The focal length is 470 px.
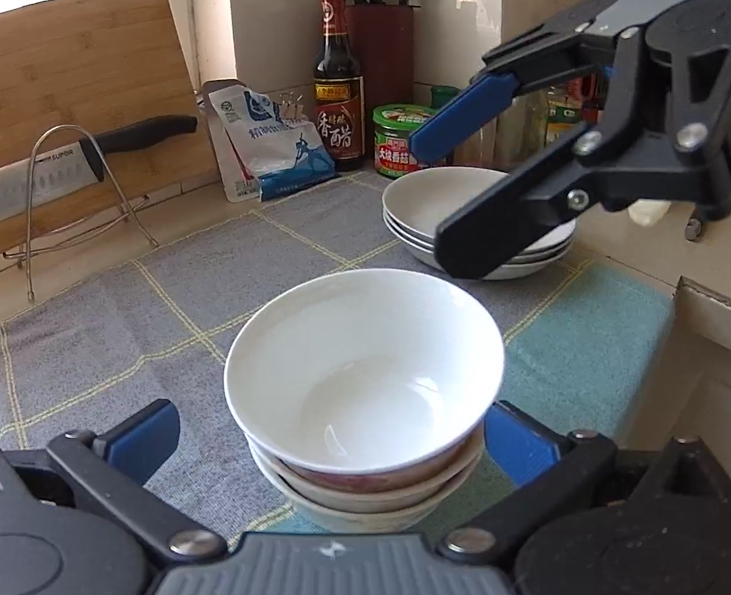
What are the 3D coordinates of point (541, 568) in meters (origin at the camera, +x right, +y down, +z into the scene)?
(0.025, 0.037, 0.053)

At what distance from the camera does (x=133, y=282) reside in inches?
15.74

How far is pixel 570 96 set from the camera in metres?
0.606

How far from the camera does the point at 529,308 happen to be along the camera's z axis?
0.363m

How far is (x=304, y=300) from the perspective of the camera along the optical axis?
0.215m

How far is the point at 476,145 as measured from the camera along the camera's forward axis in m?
0.601

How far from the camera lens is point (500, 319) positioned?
35.1cm

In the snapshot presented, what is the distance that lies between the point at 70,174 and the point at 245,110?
0.783 feet

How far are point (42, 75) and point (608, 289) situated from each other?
0.587 meters

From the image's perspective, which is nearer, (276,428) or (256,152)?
(276,428)

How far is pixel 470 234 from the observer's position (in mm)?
113

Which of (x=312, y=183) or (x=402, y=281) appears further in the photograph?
(x=312, y=183)

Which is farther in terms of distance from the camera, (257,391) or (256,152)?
(256,152)

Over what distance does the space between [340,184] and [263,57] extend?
222 millimetres

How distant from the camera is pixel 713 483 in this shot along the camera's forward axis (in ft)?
0.223

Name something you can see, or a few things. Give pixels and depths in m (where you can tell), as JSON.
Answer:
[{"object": "vinegar bottle", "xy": [337, 90], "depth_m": 0.565}, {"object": "white bowl", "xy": [362, 374], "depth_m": 0.222}, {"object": "salt bag", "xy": [269, 147], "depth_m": 0.542}, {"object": "wire stand", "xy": [42, 179]}, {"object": "green jar", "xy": [403, 140]}, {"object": "cutting board", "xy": [28, 121], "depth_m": 0.351}]

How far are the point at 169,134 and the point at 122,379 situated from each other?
276mm

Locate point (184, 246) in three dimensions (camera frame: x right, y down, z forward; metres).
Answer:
(-0.185, -0.052, 0.454)
